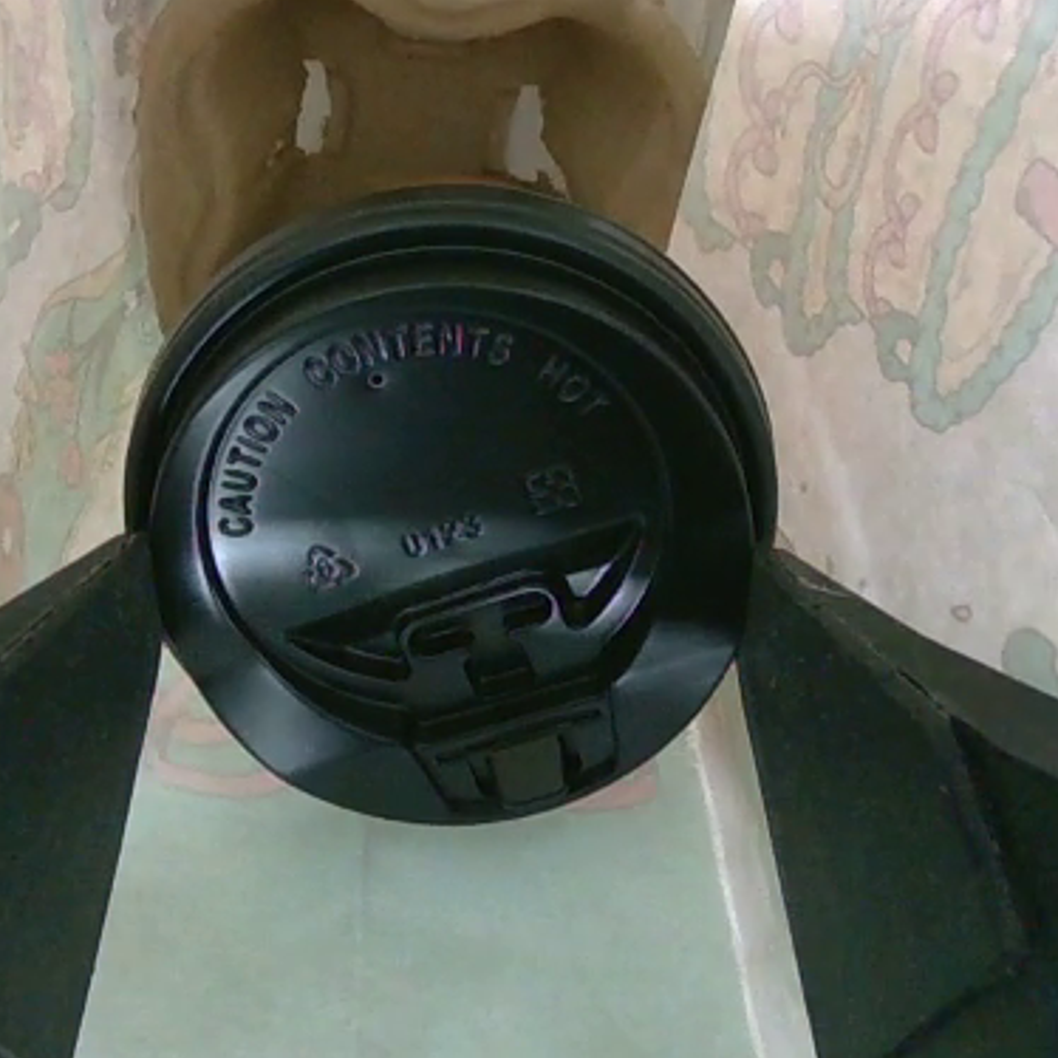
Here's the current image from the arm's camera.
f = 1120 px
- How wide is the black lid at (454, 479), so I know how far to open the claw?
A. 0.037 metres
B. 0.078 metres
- B
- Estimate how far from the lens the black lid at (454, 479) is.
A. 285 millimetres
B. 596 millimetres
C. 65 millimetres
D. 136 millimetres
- D
